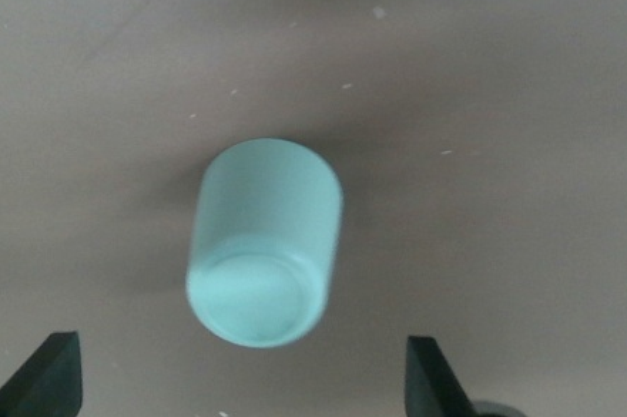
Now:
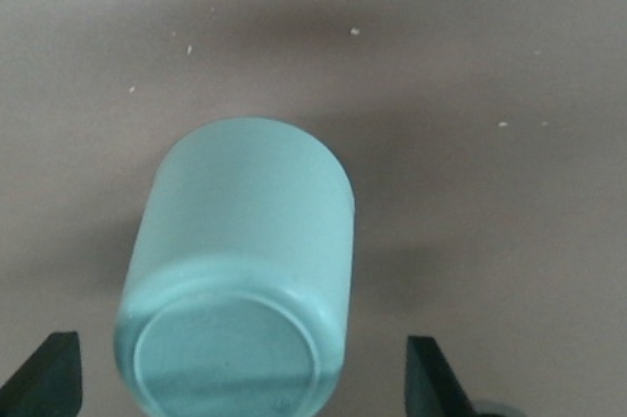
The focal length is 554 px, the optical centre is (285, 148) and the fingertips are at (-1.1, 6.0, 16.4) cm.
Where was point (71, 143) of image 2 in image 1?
[146, 148]
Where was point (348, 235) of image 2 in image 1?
[339, 226]
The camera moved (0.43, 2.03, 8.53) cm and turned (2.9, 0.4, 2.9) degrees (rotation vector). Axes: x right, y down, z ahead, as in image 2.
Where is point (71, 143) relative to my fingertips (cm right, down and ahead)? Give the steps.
In image 1: (146, 148)
Lens distortion: small
Corrected for the turn = (146, 148) rotated by (-2.9, -0.4, -2.9) degrees = (143, 183)
Disparity in x = 143 - 71 = 72 px
Pixels from centre = 143 - 285 = -142 px
Depth = (focal length · move right - pixels from centre · move ahead) / disparity = (554 · 0.43 - (-142) · 8.53) / 72 = (238.22 - (-1211.26)) / 72 = 1449.48 / 72 = 20.1 cm
Right of the camera = (x - centre x) · depth / focal length = (71 - 285) · 20.1 / 554 = -7.8 cm
Down from the camera = (y - centre y) · depth / focal length = (143 - 148) · 20.1 / 554 = -0.2 cm
From the fingertips = (right, down, depth) - fingertips = (-7.8, -0.2, 20.1) - (-1.1, 6.0, 16.4) = (-6.7, -6.2, 3.7) cm
Between the fingers? no
